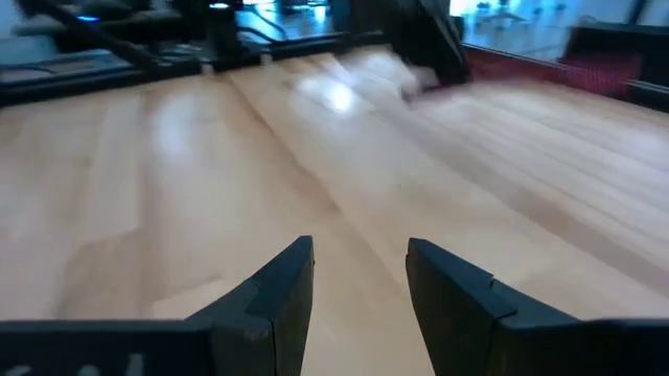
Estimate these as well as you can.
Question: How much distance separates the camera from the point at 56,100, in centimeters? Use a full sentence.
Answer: In this image, the depth of the point at 56,100 is roughly 50.9 centimeters.

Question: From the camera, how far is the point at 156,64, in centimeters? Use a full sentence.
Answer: In this image, the depth of the point at 156,64 is roughly 55.8 centimeters.

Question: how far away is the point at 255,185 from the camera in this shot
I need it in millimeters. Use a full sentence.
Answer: From the viewpoint of this photo, the point at 255,185 is 297 millimeters away.

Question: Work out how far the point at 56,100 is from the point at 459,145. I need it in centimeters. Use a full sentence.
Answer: Measured in 3D, the distance from the point at 56,100 to the point at 459,145 is 57.8 centimeters.

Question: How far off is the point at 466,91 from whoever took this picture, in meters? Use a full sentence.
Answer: From the lens, the point at 466,91 is about 0.471 meters away.

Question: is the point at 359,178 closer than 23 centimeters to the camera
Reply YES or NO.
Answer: NO.

